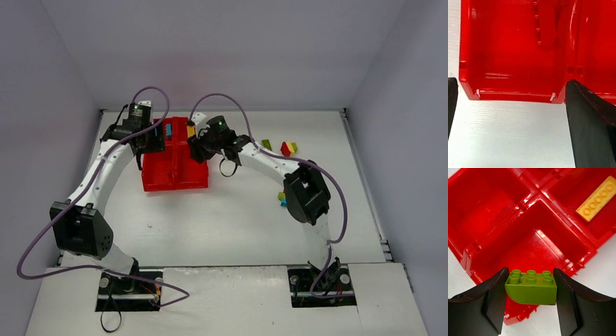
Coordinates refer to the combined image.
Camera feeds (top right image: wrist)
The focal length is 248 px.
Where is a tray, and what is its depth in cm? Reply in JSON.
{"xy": [521, 93], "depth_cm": 29.6}
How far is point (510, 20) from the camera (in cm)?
32.1
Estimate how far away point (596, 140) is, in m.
0.088
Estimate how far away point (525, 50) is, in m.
0.327
